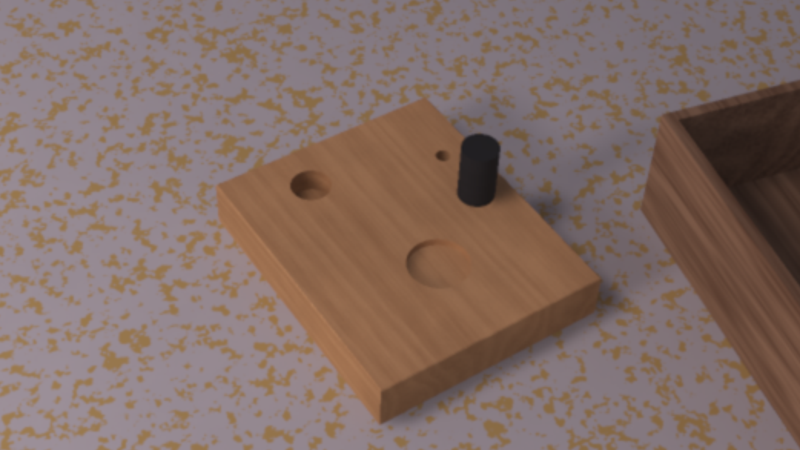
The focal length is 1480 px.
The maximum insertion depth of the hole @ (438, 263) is 0.004m.
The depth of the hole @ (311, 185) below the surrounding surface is 0.011m.
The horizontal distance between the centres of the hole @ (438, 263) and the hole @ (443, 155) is 0.061m.
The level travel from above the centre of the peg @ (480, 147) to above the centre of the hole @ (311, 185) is 0.068m.
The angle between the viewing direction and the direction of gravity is 43 degrees.
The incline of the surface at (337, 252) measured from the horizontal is 0 degrees.
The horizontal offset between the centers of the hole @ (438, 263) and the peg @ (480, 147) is 0.042m.
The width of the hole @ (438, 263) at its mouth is 0.026m.
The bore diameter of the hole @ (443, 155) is 0.007m.
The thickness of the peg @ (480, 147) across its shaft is 0.016m.
